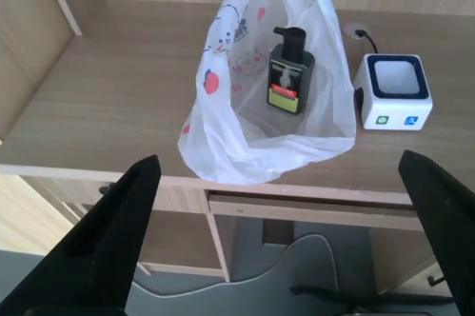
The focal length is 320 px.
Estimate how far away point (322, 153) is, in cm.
41.6
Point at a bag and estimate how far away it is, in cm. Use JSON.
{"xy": [237, 142], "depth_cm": 36.7}
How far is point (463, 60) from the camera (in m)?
0.618
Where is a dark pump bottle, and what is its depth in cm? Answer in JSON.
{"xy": [292, 61], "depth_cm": 45.5}
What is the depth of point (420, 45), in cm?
64.6
